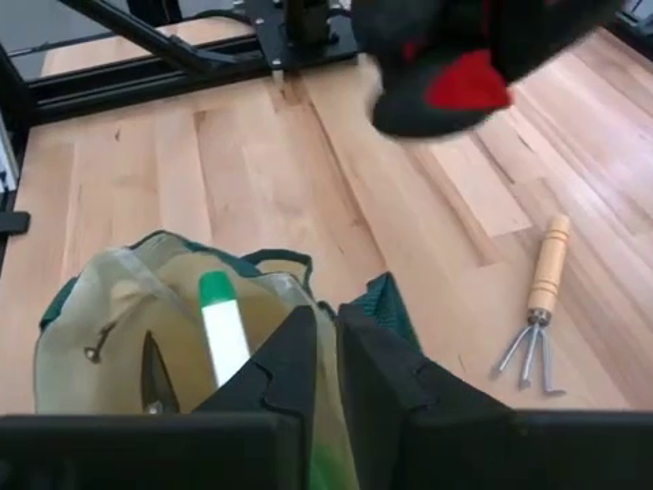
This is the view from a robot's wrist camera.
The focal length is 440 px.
Question: Who's closer to the camera, the green spray bottle at (214, 324) or the small pronged rake at (533, 320)? Answer in a sentence.
Answer: The green spray bottle is closer.

Question: Find the real distance, not the image one, between the spot at pixel (573, 443) and the small pronged rake at (533, 320). Give it in cm. Roughly is fine. Tell me briefly.
Answer: roughly 33 centimeters

Question: The spot at pixel (189, 342) or the spot at pixel (573, 443), which one's closer? Tell me briefly.
Answer: Going with the spot at pixel (573, 443).

Question: please estimate depth for the spot at pixel (253, 144)
Give it in cm. Roughly is fine. Answer in a sentence.
Answer: Its depth is about 47 centimeters.

Question: Give the depth of the spot at pixel (376, 189) relative to the camera. Give it in cm. Roughly is fine. Tell me briefly.
Answer: Maybe 43 centimeters.

Question: Compute the depth of the spot at pixel (257, 402) in camera coordinates. Give it in cm. Roughly is fine. Tell me briefly.
Answer: 6 centimeters from the camera.

Question: How far is the spot at pixel (597, 86) from me, looking through this camera, in cm? Roughly is fine. Answer in a sentence.
Answer: It's 52 centimeters away.

